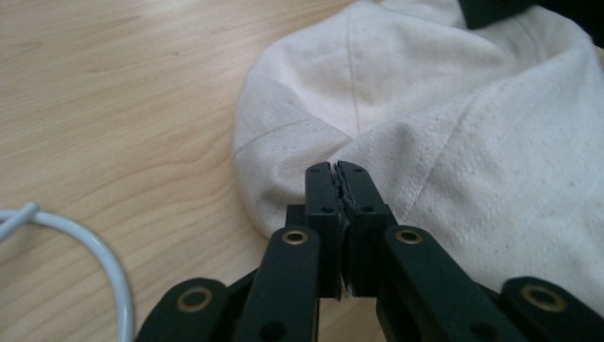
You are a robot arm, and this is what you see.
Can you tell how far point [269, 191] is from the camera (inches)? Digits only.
5.0
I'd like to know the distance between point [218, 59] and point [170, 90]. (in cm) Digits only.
4.5
